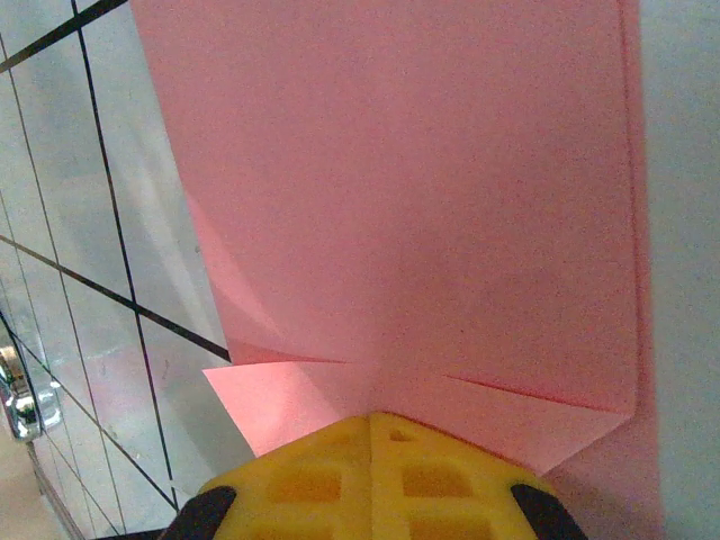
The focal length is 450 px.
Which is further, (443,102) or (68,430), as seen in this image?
(68,430)

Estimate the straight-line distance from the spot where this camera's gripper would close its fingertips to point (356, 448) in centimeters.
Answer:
1.9

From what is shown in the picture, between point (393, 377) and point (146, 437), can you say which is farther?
point (146, 437)

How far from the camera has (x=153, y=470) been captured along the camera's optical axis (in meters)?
0.215

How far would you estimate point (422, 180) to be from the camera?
0.232 feet

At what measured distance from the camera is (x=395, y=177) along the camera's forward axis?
7.4 centimetres

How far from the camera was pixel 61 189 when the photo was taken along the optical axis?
0.657 feet

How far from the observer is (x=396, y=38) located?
68mm

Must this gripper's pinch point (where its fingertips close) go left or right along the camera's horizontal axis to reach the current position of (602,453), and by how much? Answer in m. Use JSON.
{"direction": "right", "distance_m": 0.032}

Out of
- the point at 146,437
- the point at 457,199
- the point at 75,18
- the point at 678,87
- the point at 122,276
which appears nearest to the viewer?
the point at 678,87

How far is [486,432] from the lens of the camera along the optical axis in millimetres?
74

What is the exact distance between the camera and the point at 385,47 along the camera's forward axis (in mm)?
69

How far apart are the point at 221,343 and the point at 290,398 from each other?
0.033m

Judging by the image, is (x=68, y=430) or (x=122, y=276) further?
(x=68, y=430)

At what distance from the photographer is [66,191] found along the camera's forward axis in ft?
0.644

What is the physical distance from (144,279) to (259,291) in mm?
73

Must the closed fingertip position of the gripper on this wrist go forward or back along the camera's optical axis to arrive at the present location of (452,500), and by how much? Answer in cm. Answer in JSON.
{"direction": "back", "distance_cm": 3.3}

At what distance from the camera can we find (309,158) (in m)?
0.086

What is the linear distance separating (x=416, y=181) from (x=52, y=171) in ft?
0.670

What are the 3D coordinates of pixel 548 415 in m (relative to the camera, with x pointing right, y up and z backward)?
(0.028, -0.021, -0.066)

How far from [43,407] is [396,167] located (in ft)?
1.511

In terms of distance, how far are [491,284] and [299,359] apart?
0.055m

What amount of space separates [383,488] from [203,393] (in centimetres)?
10.4

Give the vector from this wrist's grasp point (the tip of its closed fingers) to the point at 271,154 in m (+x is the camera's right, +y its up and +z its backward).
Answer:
(-0.021, 0.060, -0.001)

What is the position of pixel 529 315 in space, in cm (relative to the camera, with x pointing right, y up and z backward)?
(2.5, -0.6, -6.4)

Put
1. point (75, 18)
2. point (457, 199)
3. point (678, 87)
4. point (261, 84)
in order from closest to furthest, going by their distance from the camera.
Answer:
point (678, 87) → point (457, 199) → point (261, 84) → point (75, 18)

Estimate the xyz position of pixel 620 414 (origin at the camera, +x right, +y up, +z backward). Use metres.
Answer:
(0.035, -0.019, -0.059)
